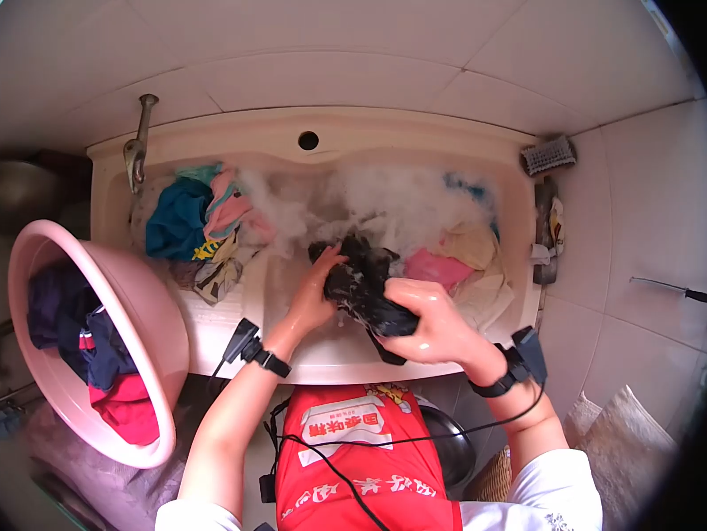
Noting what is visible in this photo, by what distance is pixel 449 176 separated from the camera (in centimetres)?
53.7

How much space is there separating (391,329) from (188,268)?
0.430 meters

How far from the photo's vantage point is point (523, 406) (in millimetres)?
260

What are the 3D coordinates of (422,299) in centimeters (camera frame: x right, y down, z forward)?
(6.4, 3.1, 24.3)

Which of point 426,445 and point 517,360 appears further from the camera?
point 426,445

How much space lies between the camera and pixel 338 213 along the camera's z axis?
548mm

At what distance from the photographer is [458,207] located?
22.01 inches

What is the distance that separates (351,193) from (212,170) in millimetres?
276

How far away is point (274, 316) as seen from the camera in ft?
1.786

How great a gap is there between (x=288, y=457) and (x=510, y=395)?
1.494 ft

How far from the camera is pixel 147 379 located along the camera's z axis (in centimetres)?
22.6

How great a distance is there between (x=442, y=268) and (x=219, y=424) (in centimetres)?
49.8

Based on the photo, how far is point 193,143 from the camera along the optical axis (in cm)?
38.1

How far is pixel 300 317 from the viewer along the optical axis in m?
0.394

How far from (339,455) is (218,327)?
0.347 metres

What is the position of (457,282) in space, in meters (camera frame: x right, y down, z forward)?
(0.233, 0.040, 0.574)

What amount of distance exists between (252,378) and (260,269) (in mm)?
252

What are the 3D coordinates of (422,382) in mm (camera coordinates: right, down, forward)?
(381, 627, 1329)

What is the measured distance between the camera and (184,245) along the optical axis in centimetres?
43.9
